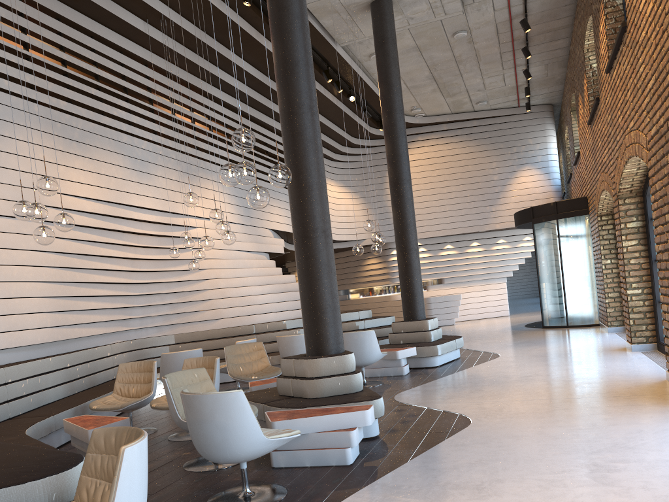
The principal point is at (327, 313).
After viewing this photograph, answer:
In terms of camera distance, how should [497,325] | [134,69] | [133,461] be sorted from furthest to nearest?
1. [497,325]
2. [134,69]
3. [133,461]

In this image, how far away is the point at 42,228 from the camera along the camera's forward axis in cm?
480

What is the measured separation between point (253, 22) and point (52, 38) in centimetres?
352

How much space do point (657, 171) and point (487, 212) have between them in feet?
38.3

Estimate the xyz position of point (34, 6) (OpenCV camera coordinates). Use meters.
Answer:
(-3.63, -3.80, 7.13)

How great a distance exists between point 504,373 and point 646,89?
11.9ft

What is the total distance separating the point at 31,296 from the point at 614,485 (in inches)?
240

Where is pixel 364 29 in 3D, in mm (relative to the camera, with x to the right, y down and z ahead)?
(674, -5152, 10469)

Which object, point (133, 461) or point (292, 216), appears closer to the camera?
point (133, 461)

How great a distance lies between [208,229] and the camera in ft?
33.6

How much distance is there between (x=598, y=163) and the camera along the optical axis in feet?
32.9

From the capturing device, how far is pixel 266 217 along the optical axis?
1250cm

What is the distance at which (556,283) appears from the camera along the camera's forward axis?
1274cm

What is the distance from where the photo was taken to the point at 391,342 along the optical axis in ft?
31.5

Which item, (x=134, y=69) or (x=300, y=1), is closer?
(x=300, y=1)

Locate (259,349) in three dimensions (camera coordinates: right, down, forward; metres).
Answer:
(-0.92, 0.48, 7.72)

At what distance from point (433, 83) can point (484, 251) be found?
604cm

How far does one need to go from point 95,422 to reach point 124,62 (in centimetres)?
592

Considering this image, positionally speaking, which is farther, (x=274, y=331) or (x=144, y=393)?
(x=274, y=331)

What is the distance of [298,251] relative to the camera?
545 cm

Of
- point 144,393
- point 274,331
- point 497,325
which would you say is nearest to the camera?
point 144,393

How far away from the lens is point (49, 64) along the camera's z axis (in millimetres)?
7168

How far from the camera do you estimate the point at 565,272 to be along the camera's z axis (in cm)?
1258
